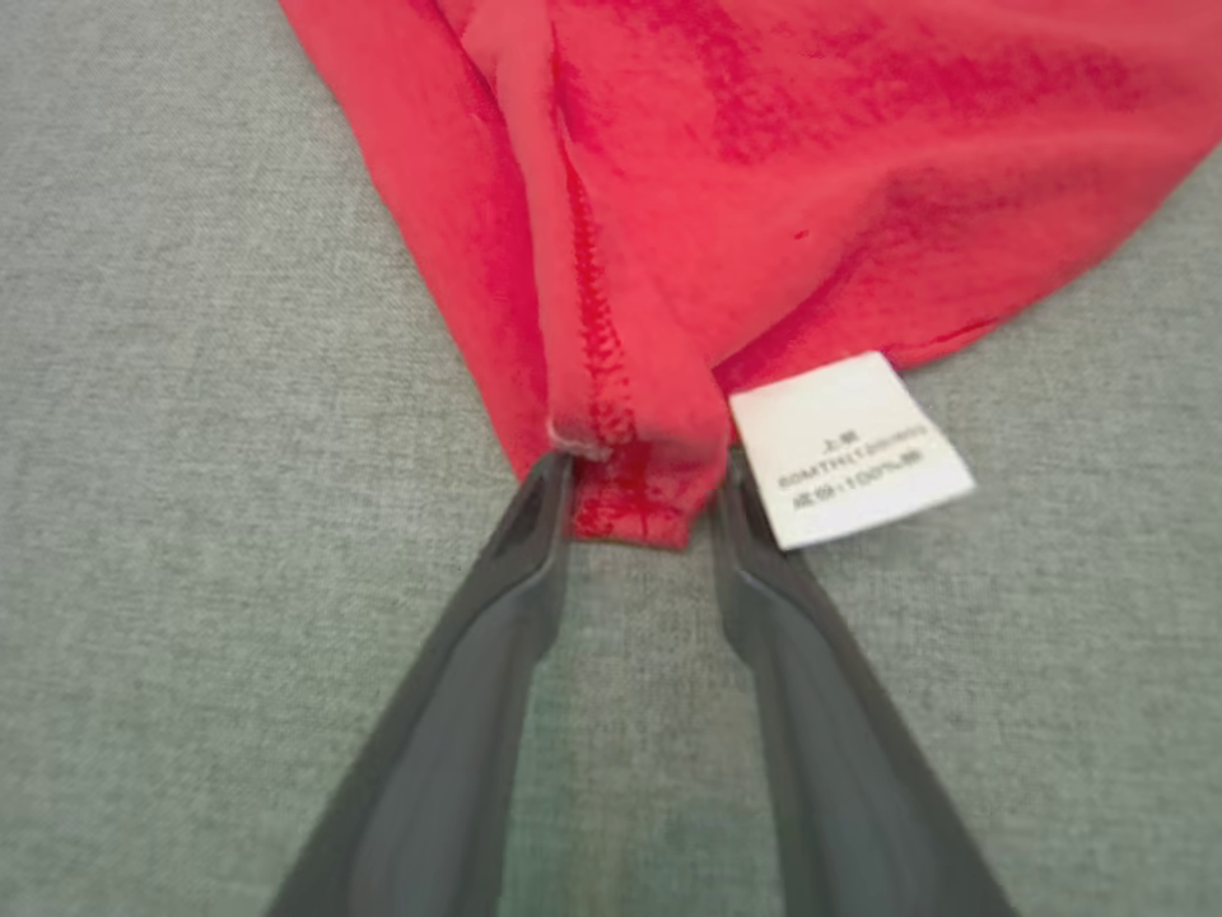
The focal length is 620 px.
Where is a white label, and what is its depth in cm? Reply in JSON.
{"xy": [845, 446], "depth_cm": 9.4}
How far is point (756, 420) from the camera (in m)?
0.103
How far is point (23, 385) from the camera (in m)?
0.113
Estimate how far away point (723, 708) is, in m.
0.092
